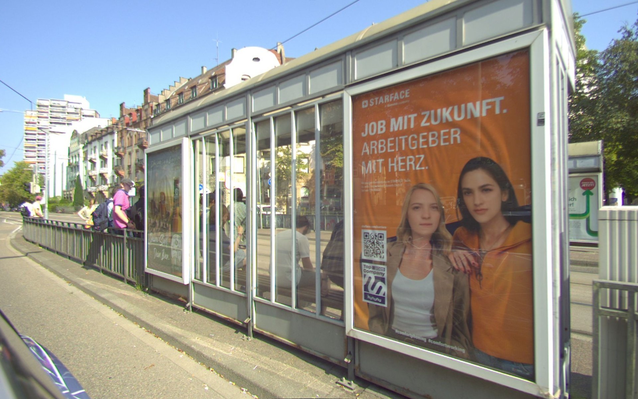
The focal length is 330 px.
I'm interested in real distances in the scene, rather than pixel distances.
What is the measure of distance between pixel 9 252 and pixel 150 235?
10412mm

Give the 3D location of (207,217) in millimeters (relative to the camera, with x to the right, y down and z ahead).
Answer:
(-1334, 237, 4132)

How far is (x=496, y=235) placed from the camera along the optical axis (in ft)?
6.01

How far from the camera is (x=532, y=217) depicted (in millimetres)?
1711

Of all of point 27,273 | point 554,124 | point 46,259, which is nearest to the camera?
point 554,124

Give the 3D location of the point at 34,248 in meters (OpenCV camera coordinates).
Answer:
(-9.70, 1.68, 11.52)

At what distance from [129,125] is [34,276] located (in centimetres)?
6200

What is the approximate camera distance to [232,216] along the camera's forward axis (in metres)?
3.61

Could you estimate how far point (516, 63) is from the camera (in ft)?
5.95

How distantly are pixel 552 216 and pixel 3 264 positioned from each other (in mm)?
12218

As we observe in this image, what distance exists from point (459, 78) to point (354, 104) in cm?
76

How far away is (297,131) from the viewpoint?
117 inches

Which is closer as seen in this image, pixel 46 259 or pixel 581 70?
pixel 581 70

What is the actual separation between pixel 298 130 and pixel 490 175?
1.64 meters

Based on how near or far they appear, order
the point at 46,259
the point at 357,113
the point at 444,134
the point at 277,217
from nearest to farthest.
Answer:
the point at 444,134 → the point at 357,113 → the point at 277,217 → the point at 46,259

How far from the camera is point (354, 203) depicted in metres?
2.84

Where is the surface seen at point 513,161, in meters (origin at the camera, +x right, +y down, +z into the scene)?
(1.08, -0.19, 1.79)

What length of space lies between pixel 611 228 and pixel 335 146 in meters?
1.81

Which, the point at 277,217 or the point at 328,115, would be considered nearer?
the point at 328,115

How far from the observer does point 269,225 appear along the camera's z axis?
125 inches

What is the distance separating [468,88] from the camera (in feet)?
6.41

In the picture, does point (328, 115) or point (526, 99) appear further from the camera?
point (328, 115)

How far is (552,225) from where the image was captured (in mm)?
1658
